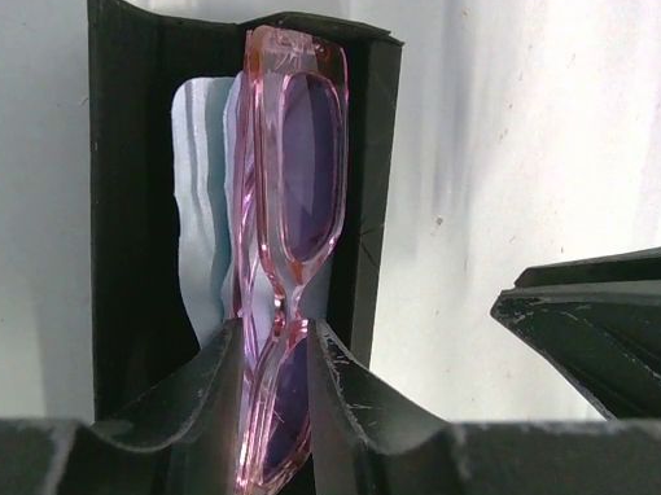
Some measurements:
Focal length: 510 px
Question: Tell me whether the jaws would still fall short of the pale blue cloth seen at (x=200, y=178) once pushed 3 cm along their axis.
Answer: Nope.

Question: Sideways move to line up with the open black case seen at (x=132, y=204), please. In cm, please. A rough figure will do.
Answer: 4 to the left

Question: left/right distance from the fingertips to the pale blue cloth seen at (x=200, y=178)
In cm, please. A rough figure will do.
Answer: 2 to the left

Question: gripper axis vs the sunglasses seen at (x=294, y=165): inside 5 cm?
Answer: Yep.

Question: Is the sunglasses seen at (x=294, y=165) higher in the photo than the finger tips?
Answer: Yep.

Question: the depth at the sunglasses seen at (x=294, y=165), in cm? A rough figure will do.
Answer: 13

